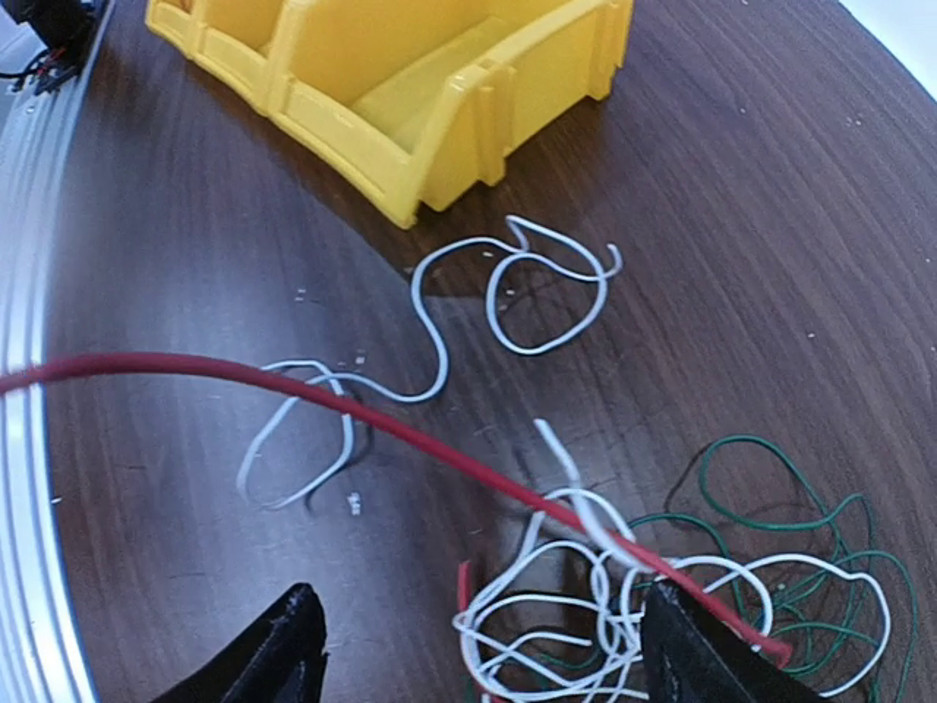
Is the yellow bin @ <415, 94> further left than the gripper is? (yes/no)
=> yes
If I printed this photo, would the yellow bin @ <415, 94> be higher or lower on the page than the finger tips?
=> higher
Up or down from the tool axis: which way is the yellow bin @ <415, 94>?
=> up
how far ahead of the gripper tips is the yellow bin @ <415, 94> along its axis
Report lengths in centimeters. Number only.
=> 24.0
